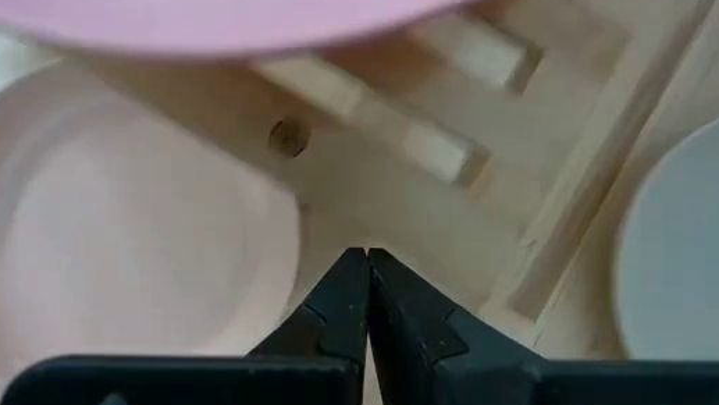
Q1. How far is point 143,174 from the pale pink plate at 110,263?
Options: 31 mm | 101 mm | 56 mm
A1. 56 mm

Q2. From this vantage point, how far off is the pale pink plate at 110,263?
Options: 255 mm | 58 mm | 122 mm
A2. 255 mm

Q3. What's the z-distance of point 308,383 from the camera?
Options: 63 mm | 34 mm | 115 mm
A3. 34 mm

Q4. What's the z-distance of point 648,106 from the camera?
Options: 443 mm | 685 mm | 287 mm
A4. 287 mm

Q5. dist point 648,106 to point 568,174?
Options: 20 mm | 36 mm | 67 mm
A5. 67 mm

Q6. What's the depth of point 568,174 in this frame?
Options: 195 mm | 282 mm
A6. 282 mm

